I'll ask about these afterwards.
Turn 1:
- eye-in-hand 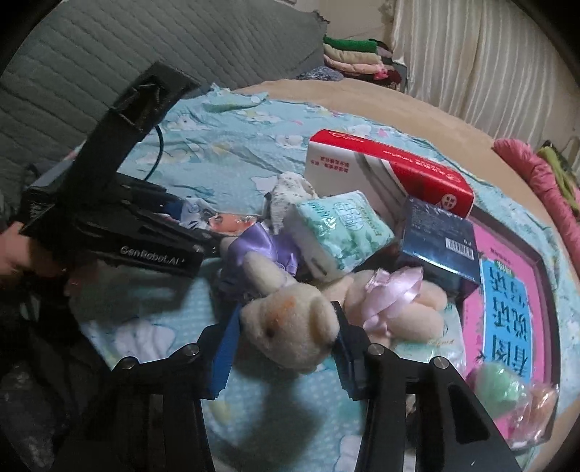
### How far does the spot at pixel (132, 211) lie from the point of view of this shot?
112 mm.

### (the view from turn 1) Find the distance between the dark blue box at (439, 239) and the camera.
143 mm.

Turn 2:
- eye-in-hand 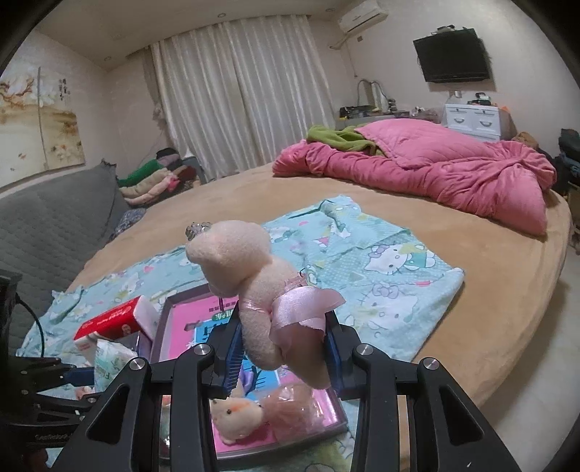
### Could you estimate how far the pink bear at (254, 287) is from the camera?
101 mm.

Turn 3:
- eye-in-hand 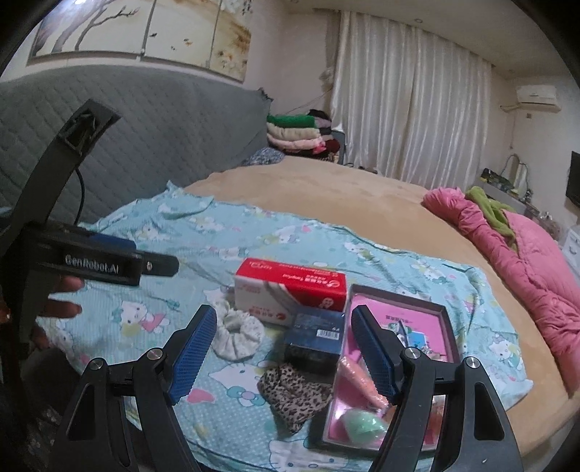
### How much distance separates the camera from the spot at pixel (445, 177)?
2369 mm.

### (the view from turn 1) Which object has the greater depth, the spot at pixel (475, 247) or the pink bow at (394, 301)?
The spot at pixel (475, 247).

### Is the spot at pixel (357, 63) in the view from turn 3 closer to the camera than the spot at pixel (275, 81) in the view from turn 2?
Yep.

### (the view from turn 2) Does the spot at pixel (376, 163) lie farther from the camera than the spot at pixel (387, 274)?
Yep.

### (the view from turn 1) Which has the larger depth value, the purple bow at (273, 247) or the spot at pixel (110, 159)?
The purple bow at (273, 247).

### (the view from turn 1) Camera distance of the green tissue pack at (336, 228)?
137 mm.

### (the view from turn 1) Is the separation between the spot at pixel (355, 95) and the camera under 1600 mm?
Yep.

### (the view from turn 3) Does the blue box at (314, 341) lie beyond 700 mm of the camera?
Nope.

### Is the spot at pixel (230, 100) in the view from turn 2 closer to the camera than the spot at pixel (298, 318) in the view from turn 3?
Nope.

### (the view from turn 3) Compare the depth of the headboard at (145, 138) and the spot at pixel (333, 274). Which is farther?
The headboard at (145, 138).

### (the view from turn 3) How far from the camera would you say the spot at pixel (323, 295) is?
324 mm.

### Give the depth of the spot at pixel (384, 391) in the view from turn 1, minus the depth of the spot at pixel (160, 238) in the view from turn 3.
-479 mm.

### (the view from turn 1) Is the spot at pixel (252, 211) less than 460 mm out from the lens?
Yep.

